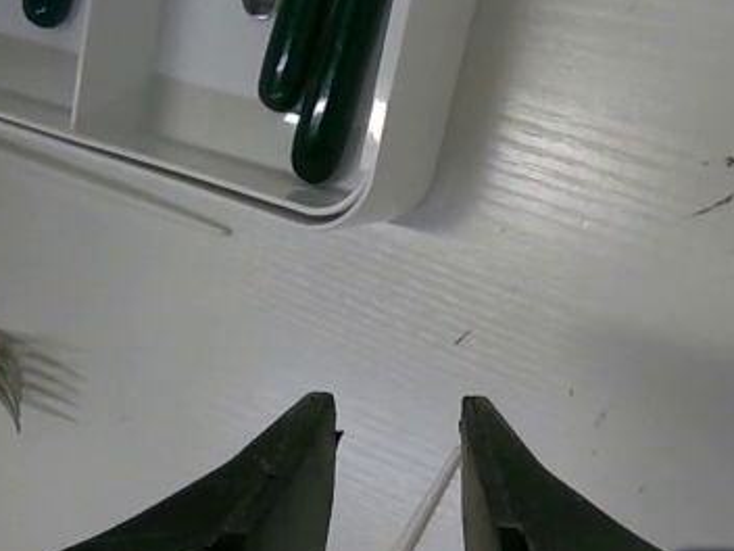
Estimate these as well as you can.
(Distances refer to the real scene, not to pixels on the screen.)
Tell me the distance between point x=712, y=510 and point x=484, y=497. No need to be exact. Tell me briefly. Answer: Roughly 15 cm.
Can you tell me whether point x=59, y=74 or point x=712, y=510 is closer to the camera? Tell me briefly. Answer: Looks like point x=712, y=510.
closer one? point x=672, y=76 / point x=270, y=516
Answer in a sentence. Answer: Point x=270, y=516 sits closer.
